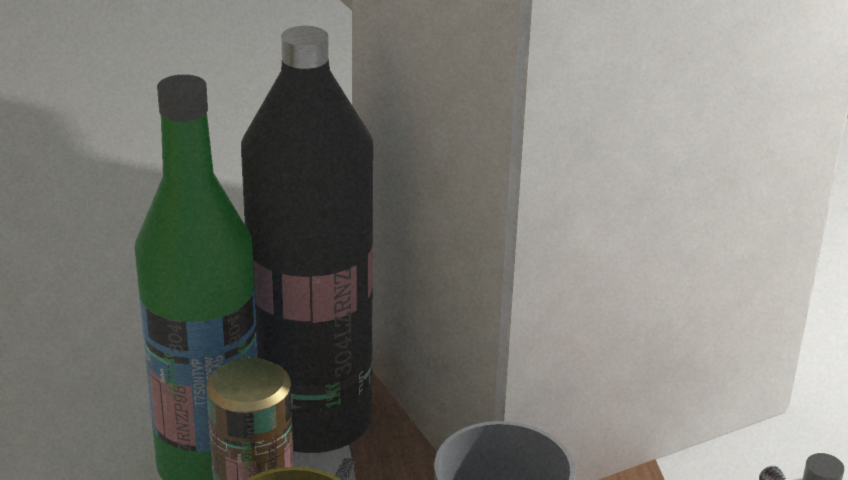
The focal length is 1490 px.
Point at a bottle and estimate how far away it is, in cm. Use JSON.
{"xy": [190, 283], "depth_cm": 94.5}
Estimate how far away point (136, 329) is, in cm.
120.4
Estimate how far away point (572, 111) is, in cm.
87.7
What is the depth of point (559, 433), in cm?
101.8
